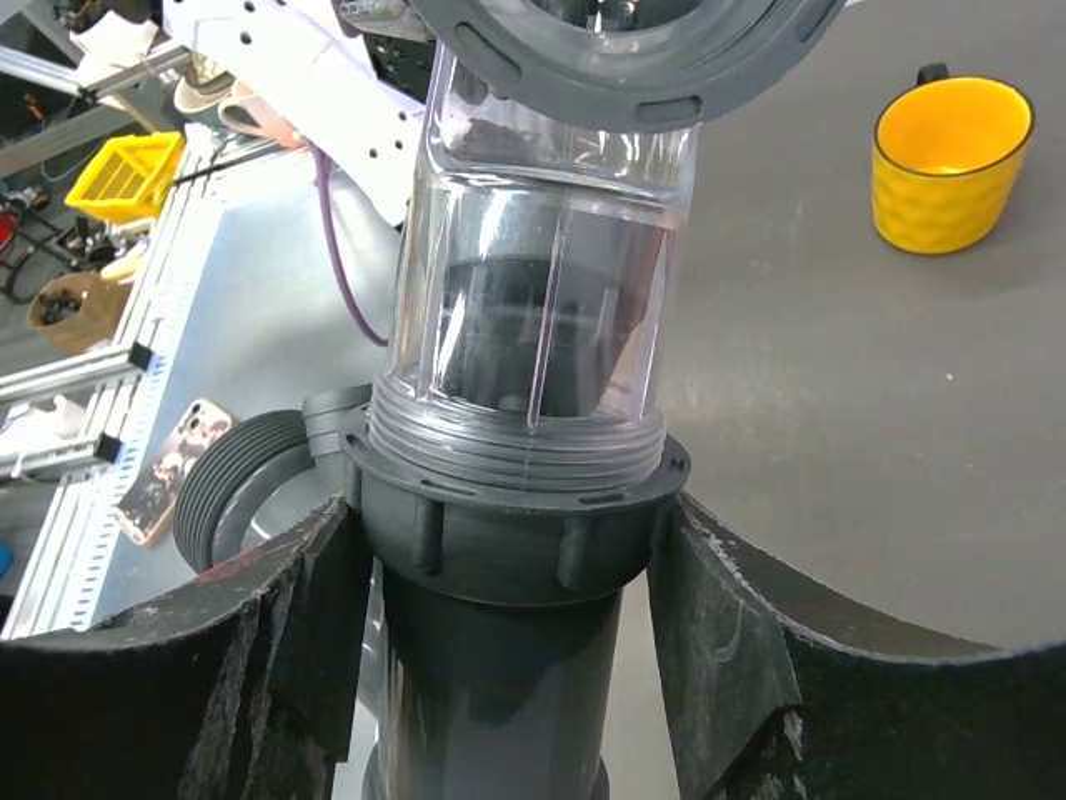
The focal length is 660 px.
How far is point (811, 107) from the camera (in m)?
0.58
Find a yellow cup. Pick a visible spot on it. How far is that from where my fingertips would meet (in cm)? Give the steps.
Where the fingertips would meet: at (516, 494), depth ≈ 14.9 cm
Yellow cup: at (953, 134), depth ≈ 44.5 cm
Ahead = object depth - fingertip depth = 44.5 - 14.9 = 29.6 cm
Right of the fingertips ≈ 29.4 cm
Down from the fingertips ≈ -20.7 cm
Straight-line distance = √(ahead² + right² + down²) = √(29.6² + 29.4² + (-20.7)²) = 46.6 cm
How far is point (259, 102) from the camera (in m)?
0.81
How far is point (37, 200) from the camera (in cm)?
328.3
